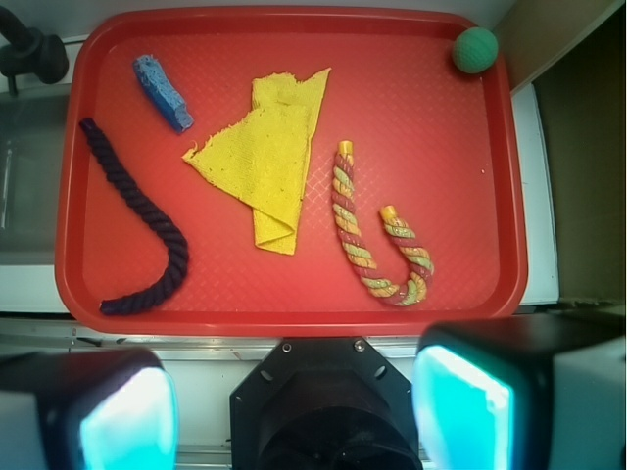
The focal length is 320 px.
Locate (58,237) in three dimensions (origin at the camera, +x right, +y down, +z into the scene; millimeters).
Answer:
(-208, -2, 268)

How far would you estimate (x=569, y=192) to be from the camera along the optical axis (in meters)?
0.29

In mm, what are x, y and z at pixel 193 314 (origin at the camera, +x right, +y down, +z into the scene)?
(-90, 65, 277)

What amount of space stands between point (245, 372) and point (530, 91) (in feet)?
1.30

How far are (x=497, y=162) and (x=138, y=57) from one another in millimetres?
360

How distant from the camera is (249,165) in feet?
0.93

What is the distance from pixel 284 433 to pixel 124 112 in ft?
0.99

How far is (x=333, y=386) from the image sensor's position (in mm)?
223

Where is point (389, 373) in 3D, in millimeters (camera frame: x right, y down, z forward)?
(74, 108, 256)

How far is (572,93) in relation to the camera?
27.3 cm

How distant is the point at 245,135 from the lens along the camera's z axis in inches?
11.15

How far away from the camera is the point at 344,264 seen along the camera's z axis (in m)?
0.29

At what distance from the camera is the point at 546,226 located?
0.30m

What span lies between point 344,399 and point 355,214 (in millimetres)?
154

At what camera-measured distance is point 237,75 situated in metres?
0.30

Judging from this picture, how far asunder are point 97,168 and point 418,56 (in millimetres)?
325

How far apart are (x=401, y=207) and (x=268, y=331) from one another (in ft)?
0.53

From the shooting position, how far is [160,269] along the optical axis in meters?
0.28
